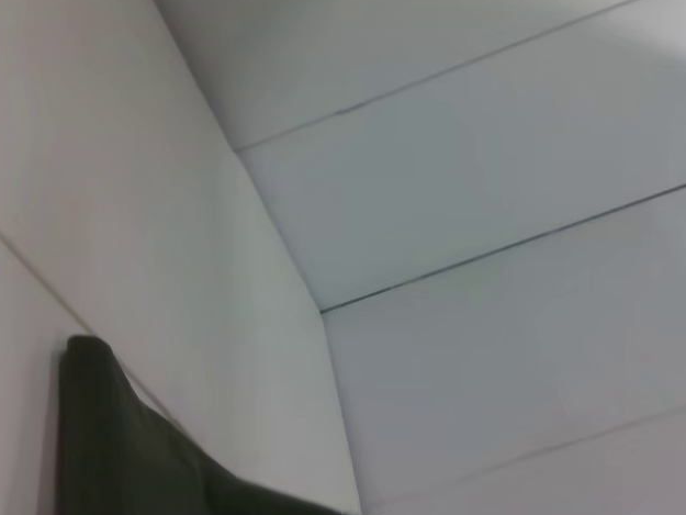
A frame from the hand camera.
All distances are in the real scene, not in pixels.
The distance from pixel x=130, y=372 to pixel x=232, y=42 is fifty-nine centimetres.
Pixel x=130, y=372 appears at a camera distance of forty-one centimetres.
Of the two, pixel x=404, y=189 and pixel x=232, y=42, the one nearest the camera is pixel x=232, y=42.
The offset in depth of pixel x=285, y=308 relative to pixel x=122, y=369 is fifty-eight centimetres.
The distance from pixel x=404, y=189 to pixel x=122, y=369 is seventy-seven centimetres.
